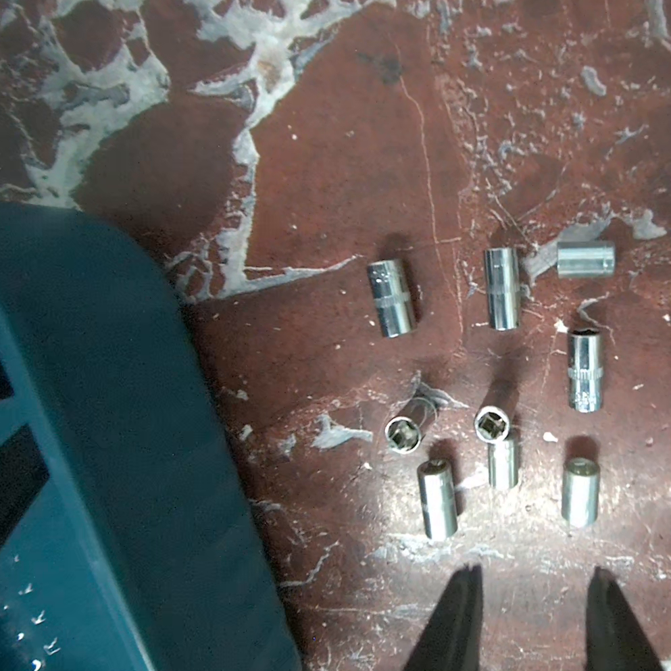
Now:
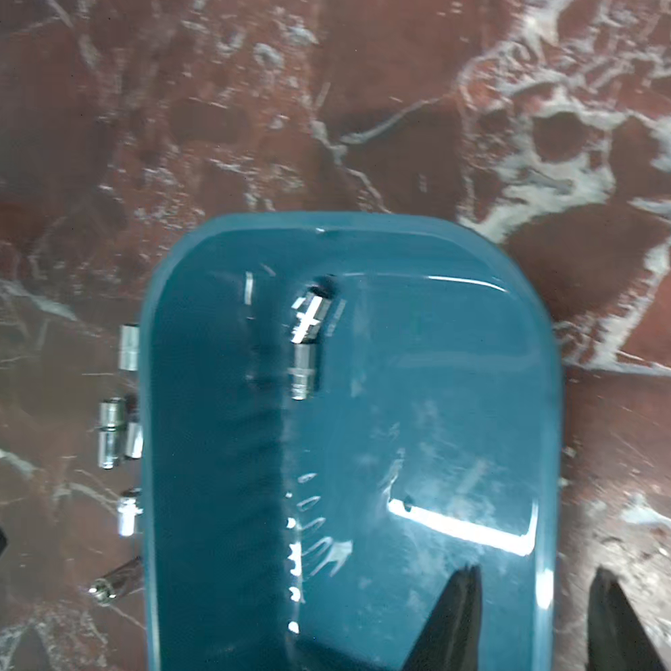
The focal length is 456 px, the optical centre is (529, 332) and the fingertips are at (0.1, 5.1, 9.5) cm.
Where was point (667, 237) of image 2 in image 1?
[245, 119]
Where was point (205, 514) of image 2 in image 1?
out of view
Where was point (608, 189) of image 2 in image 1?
[164, 82]
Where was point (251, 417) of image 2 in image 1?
out of view
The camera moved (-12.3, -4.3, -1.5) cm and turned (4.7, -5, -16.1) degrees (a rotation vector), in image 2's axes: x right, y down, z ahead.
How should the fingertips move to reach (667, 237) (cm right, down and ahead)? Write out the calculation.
Same point in image 1: (245, 119)
Lens distortion: small
Corrected for the turn = (245, 119) rotated by (-4.7, 5, 16.1) degrees = (365, 112)
Shift in x = 365 - 667 = -302 px
Pixels from centre = 365 - 529 = -164 px
Depth = (focal length * move right - pixels from centre * move ahead) / shift = (456 * (-12.3) - (-164) * (-1.5)) / (-302) = (-5608.8 - 246) / (-302) = -5854.8 / (-302) = 19.4 cm
Right of the camera: about 5.9 cm
Down from the camera: about -3.8 cm
From the fingertips = (right, down, depth) - fingertips = (5.9, -3.8, 19.4) - (0.1, 5.1, 9.5) = (5.8, -8.9, 9.9) cm
Is that point where the fingertips would close? no
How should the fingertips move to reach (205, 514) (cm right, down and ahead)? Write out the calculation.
Same point in image 1: out of view, so can't triangulate
Depth: about 20.0 cm
Right of the camera: about -14.2 cm
Down from the camera: about 7.5 cm
From the fingertips = (right, down, depth) - fingertips = (-14.2, 7.5, 20.0) - (0.1, 5.1, 9.5) = (-14.3, 2.4, 10.5) cm
Is that point where the fingertips would close? no
